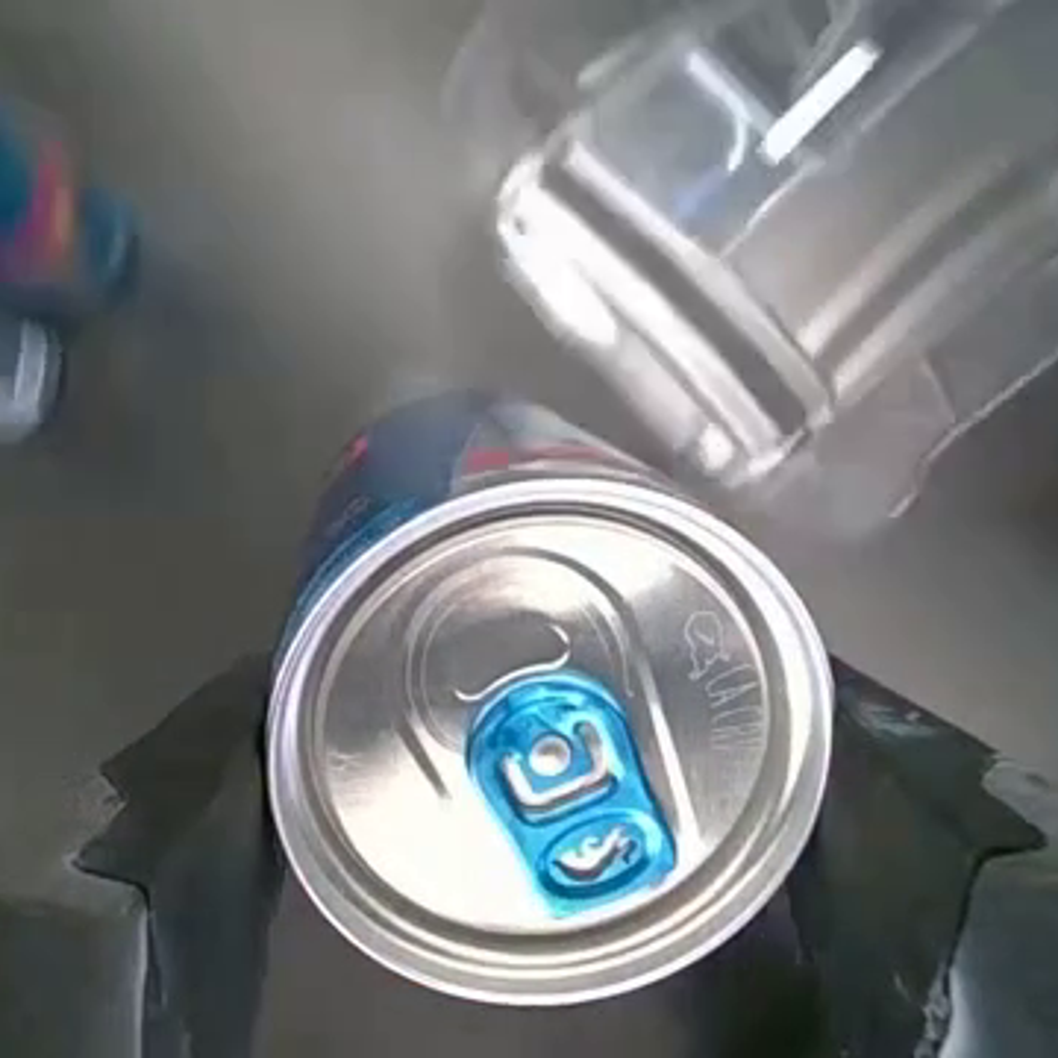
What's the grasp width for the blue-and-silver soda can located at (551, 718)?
47 mm
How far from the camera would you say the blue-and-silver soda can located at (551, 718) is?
84 mm
